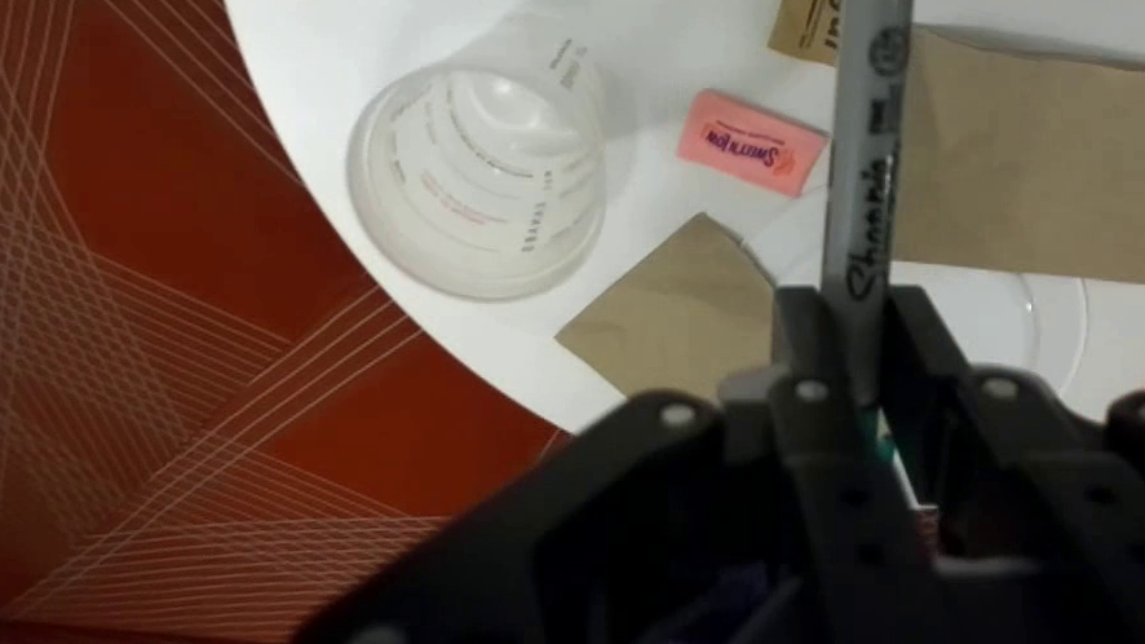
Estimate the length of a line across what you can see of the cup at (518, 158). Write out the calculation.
Physical size: about 9.9 cm
Edges: (374, 242), (599, 112)
Size in the image = sqrt((599 - 374)^2 + (242 - 112)^2) = 260 px
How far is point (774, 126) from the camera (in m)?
0.43
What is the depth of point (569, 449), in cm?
11.4
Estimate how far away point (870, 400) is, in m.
0.17
